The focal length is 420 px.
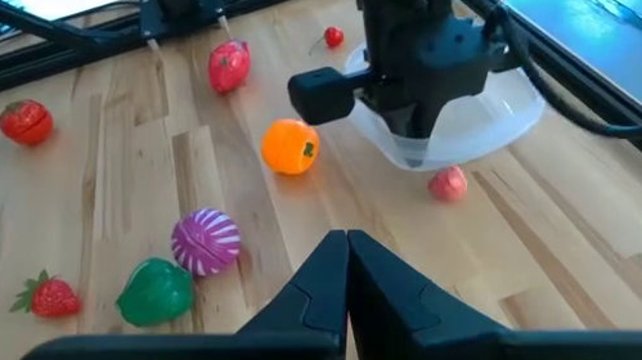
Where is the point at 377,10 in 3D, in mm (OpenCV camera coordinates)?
(39, -118, 292)

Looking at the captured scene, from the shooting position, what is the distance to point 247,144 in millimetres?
445

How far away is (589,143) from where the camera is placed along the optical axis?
1.242ft

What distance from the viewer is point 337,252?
0.298 ft

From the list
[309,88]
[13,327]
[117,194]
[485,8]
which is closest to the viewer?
[309,88]

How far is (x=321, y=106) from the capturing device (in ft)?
1.04

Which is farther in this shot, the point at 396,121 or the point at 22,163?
the point at 22,163

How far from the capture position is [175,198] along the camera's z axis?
1.352ft

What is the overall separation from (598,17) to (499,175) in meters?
2.05

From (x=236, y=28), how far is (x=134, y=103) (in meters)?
0.18

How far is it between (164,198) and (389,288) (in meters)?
0.38

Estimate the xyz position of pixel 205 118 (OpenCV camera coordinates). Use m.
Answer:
(-0.134, -0.071, 0.483)

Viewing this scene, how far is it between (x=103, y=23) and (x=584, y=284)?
0.69m

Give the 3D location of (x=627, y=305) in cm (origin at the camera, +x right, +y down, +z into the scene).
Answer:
(21.0, 8.6, 29.0)

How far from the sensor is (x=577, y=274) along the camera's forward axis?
309 millimetres

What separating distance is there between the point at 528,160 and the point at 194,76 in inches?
15.78

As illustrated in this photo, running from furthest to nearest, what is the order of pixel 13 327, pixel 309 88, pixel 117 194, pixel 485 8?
pixel 485 8, pixel 117 194, pixel 13 327, pixel 309 88

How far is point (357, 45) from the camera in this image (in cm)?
52.8

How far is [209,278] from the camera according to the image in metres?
0.35

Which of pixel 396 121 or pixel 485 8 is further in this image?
pixel 485 8

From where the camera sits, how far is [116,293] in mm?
354

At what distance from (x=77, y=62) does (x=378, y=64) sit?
49.6cm

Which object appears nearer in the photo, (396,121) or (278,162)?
(396,121)
